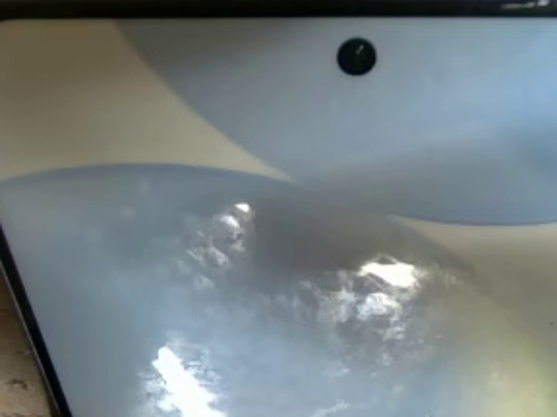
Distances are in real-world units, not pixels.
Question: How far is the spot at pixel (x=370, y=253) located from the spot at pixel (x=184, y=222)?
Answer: 19 millimeters

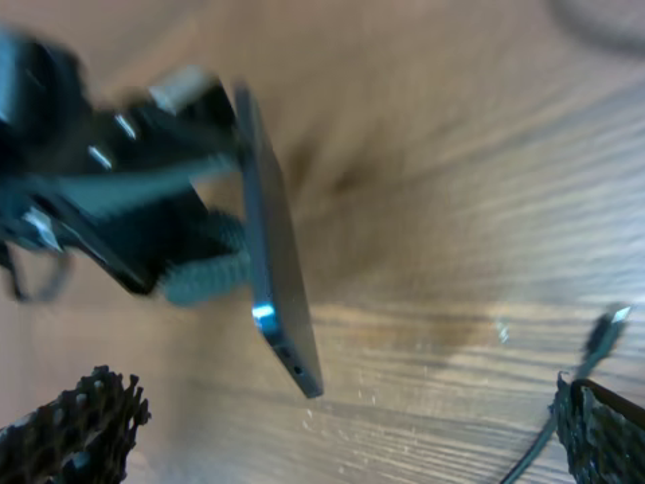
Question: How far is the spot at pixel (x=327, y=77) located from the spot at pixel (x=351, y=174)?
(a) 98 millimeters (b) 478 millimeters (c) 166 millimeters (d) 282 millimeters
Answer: a

